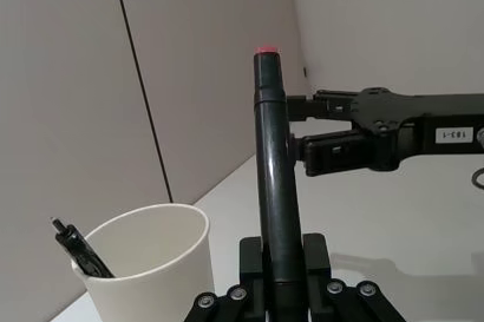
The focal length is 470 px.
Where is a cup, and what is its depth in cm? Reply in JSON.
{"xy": [154, 250], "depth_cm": 34.4}
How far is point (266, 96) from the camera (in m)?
0.198
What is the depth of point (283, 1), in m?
0.807
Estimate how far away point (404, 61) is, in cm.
76.0
